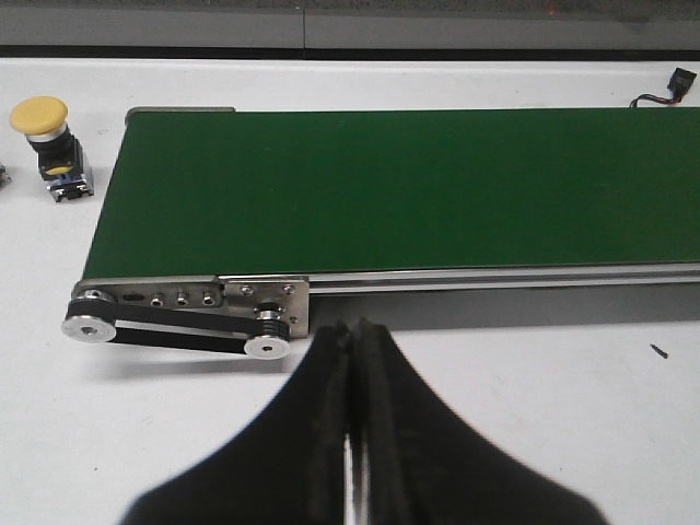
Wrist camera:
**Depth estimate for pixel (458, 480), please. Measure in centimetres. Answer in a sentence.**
The camera is separated from pixel (458, 480) by 6.1 cm.

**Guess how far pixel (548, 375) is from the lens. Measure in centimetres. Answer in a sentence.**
The distance from the camera to pixel (548, 375) is 35.9 cm.

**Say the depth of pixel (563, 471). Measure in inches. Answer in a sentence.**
The distance between the lens and pixel (563, 471) is 12.6 in.

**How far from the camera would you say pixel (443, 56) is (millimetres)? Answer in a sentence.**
From where the picture was taken, pixel (443, 56) is about 592 mm away.

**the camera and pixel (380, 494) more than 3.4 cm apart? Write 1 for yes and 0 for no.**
1

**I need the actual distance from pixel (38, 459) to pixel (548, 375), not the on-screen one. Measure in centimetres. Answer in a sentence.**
The real-world distance between pixel (38, 459) and pixel (548, 375) is approximately 31.5 cm.

